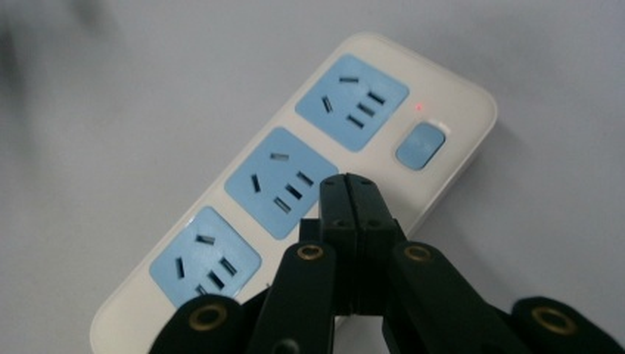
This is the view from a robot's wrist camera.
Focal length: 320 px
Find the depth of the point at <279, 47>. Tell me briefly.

Roughly 18.4 cm from the viewpoint.

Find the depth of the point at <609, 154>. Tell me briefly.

Roughly 12.7 cm from the viewpoint.

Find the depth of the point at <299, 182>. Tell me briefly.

Roughly 12.0 cm from the viewpoint.

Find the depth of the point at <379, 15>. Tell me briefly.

Roughly 17.6 cm from the viewpoint.

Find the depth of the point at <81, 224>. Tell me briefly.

Roughly 17.3 cm from the viewpoint.

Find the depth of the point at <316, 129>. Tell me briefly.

Roughly 12.6 cm from the viewpoint.

